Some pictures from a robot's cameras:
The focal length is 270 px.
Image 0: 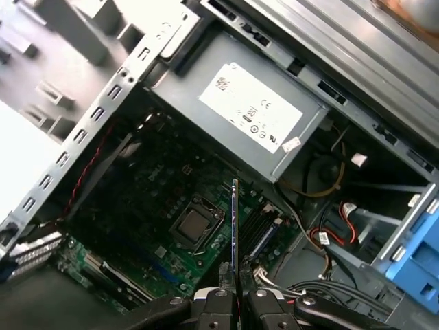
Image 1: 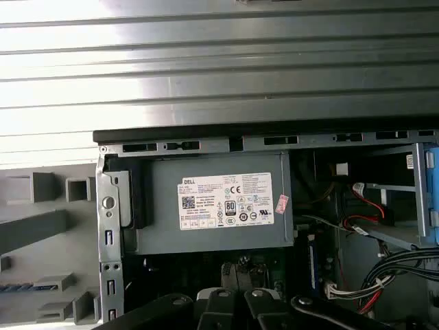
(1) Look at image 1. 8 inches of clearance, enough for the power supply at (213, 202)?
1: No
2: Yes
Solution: 2
